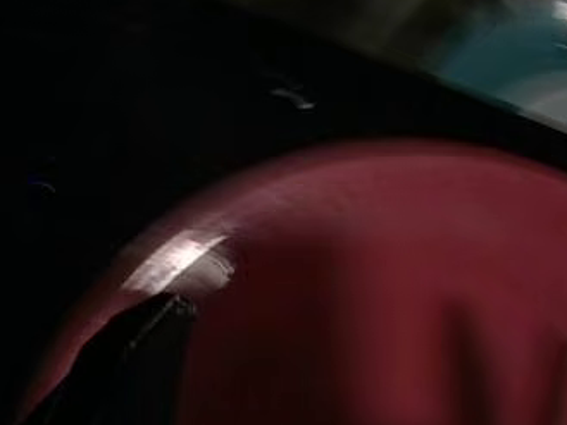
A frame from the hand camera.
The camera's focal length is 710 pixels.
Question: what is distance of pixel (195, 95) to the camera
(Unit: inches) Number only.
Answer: 11.8

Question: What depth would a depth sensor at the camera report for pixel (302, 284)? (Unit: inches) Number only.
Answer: 8.4

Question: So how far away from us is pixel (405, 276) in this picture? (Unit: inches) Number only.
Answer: 8.2

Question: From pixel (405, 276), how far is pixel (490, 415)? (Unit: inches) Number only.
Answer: 1.9

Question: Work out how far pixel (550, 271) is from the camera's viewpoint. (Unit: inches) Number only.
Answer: 7.6

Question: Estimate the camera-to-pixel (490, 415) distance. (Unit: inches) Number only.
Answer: 7.4

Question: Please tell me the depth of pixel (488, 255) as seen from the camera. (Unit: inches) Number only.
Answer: 8.0

